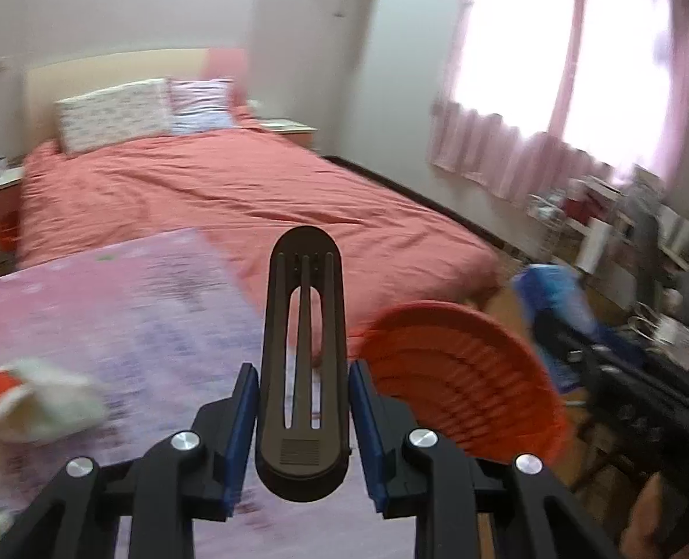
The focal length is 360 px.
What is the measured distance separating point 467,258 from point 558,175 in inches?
49.65

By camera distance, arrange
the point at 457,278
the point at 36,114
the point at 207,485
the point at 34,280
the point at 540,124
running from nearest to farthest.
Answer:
the point at 207,485 < the point at 34,280 < the point at 457,278 < the point at 36,114 < the point at 540,124

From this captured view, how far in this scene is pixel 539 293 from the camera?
0.173m

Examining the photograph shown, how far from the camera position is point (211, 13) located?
168.6 cm

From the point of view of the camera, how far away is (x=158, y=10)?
1.447m

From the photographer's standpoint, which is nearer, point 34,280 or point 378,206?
point 34,280

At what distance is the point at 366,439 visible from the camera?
82 mm

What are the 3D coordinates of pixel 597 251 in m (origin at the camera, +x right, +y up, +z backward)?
(1.233, 0.143, -1.404)

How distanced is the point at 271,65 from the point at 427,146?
1298 mm

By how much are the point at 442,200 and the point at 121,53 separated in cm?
238.6

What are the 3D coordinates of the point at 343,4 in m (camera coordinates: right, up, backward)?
(0.060, 2.231, -2.259)

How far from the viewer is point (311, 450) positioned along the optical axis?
3.54 inches

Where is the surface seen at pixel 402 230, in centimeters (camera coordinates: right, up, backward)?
(19.4, 16.2, -116.2)

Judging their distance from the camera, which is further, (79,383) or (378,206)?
(378,206)

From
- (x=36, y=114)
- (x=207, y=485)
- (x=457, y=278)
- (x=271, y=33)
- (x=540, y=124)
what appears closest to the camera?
(x=207, y=485)

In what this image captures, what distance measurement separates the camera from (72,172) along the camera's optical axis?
45.87 inches

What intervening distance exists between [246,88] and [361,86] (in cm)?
105.8

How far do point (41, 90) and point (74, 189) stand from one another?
871 mm

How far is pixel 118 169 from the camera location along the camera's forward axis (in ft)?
4.163

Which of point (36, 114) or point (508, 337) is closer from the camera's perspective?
point (508, 337)

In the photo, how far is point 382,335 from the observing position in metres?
0.411

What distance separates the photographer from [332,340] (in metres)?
0.118

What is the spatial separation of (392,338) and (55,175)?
1534 mm
